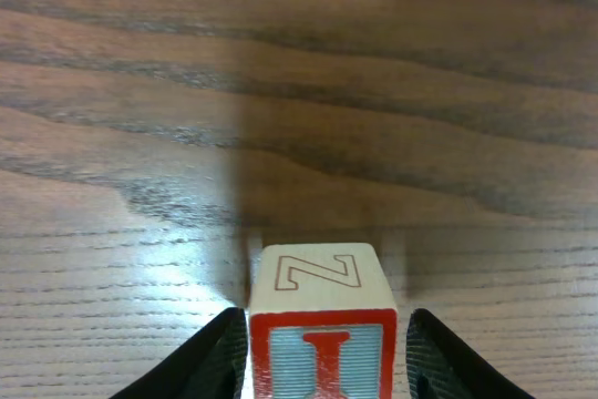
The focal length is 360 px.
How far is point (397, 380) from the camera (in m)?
0.12
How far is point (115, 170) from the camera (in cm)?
8.8
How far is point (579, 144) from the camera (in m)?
0.09
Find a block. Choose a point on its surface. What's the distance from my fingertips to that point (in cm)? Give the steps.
Where the fingertips would meet: pixel (320, 327), depth ≈ 9.5 cm
Block: pixel (322, 304), depth ≈ 7.1 cm
Ahead = object depth - fingertip depth = 7.1 - 9.5 = -2.4 cm
Right of the fingertips ≈ 0.1 cm
Down from the fingertips ≈ -1.3 cm
Total distance = sqrt(ahead^2 + right^2 + down^2) = sqrt((-2.4)^2 + 0.1^2 + (-1.3)^2) = 2.7 cm
